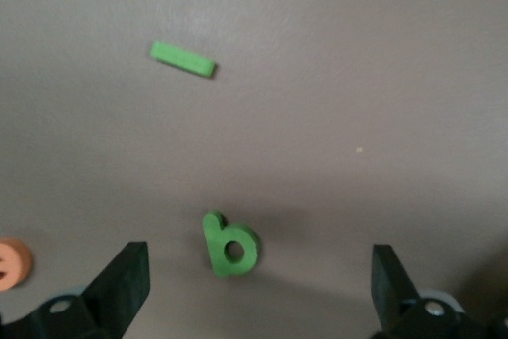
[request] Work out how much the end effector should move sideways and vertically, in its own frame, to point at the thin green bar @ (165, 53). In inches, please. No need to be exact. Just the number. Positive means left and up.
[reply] (2, 3)
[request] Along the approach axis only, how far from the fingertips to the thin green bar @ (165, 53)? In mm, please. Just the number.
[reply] 35
